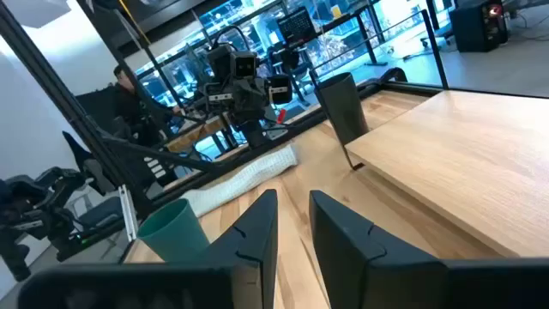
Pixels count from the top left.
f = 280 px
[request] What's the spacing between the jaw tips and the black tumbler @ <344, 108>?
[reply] About 17.3 in.
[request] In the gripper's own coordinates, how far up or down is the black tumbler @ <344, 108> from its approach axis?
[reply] Down 1.9 in.
